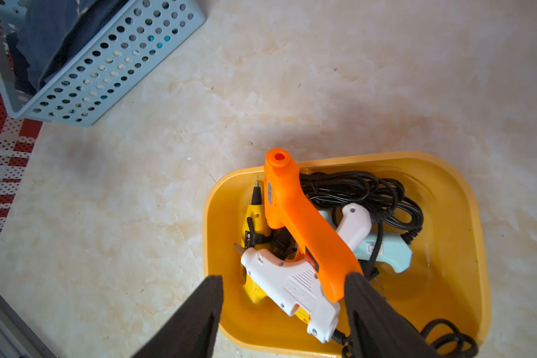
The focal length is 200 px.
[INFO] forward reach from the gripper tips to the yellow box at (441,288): 0.069 meters
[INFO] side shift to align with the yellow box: right by 0.157 meters
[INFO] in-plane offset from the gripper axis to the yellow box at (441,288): right by 0.157 meters, then down by 0.092 meters
